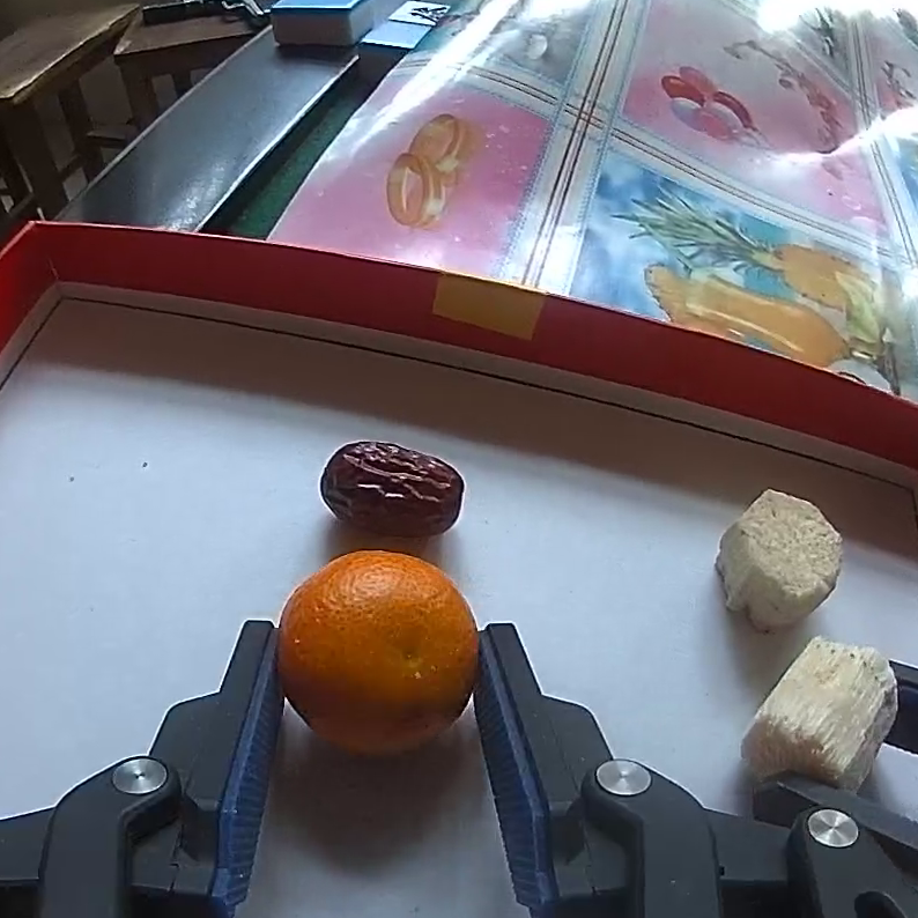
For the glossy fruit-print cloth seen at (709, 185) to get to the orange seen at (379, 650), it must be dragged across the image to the left.
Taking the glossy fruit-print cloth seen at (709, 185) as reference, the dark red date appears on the left side in the photo.
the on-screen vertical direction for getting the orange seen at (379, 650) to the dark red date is up
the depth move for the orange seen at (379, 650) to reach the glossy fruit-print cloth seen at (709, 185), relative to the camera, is farther
